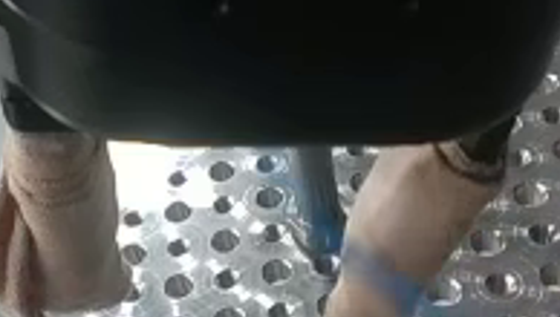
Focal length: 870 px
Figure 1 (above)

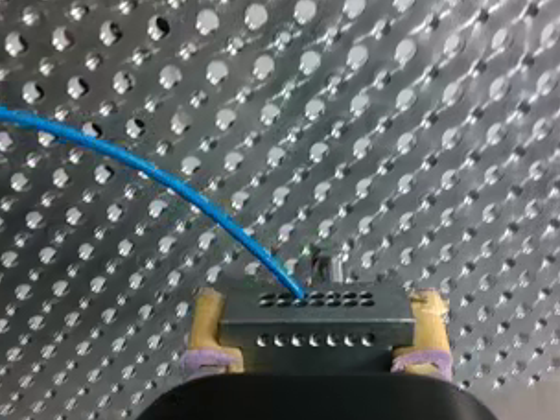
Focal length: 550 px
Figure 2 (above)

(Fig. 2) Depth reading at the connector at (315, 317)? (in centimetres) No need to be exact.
Approximately 11 centimetres.
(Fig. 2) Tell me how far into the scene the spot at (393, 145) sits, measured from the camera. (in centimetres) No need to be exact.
Approximately 25 centimetres.
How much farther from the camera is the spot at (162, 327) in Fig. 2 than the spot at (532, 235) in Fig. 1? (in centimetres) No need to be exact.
6 centimetres.
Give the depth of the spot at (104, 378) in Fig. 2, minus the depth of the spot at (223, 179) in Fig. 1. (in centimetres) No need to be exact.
5 centimetres.
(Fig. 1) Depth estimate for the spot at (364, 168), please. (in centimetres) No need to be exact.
Approximately 27 centimetres.
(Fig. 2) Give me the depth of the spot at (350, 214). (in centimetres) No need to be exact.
Approximately 27 centimetres.
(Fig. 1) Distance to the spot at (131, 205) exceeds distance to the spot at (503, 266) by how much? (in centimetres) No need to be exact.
Approximately 4 centimetres.
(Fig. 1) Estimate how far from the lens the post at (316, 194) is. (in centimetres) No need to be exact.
Approximately 24 centimetres.
